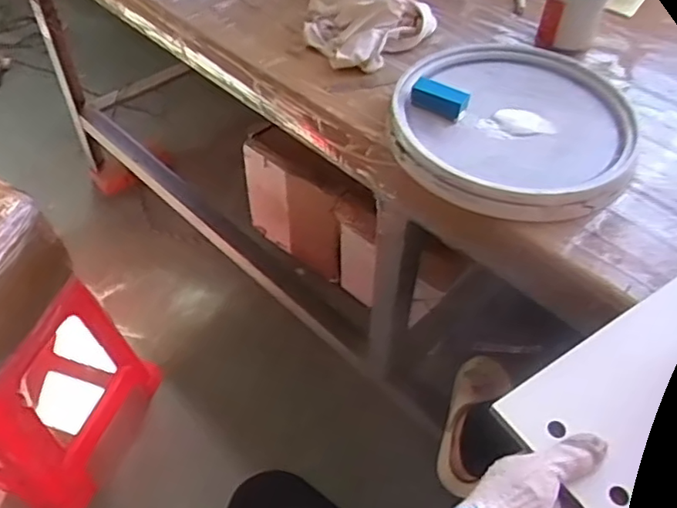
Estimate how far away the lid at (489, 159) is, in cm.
73.8
